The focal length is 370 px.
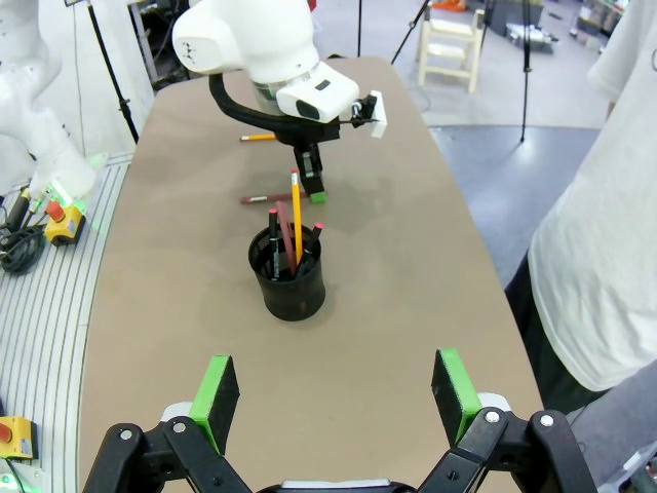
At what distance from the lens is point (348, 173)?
2.042 ft

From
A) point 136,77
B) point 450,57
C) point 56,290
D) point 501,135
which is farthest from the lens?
point 450,57

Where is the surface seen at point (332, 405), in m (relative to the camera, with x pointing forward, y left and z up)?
(0.409, -0.004, -0.170)

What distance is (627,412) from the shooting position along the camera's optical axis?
112.0cm

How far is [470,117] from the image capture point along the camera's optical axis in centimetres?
222.6

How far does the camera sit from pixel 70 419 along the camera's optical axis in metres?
0.51

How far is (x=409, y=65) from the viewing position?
8.658 ft

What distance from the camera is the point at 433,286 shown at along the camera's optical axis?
492mm

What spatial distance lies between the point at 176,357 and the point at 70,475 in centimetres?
34.4

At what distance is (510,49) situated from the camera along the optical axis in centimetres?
292.4

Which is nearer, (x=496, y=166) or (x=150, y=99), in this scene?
(x=150, y=99)

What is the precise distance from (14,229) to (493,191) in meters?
2.06

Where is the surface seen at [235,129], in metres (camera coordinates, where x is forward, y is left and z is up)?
(0.708, 0.188, 0.257)

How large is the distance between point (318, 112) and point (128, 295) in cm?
37.4

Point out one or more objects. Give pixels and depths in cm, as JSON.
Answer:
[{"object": "orange pen", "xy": [296, 216], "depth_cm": 42.2}]

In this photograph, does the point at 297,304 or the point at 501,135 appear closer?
the point at 297,304

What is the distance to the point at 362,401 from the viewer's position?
40.9cm

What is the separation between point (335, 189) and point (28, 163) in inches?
40.17
